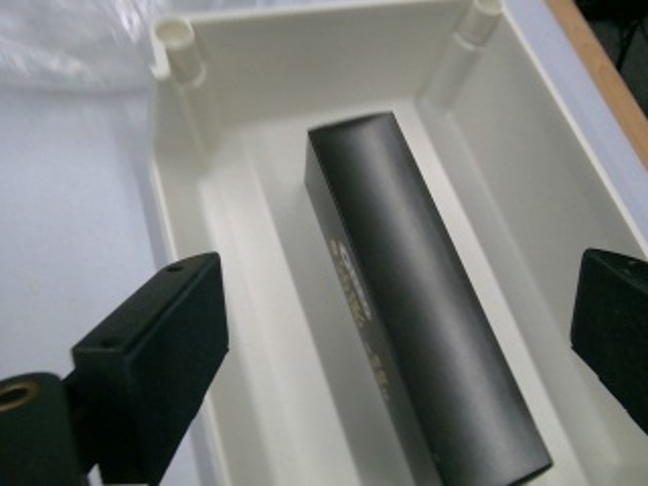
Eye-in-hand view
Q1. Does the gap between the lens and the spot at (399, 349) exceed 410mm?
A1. No.

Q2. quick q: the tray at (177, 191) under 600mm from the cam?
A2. Yes.

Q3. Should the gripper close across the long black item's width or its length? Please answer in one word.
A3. Width

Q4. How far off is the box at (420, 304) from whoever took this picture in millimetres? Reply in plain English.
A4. The box at (420, 304) appears at a camera distance of 196mm.

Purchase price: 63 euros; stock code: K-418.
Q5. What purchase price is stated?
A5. The stated purchase price is 63 euros.

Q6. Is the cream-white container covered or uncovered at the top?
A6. Uncovered at the top

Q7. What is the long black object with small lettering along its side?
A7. It is a long, narrow black box.

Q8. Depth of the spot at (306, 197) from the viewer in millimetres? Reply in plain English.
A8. Along the camera's viewing axis, the spot at (306, 197) is 274mm out.

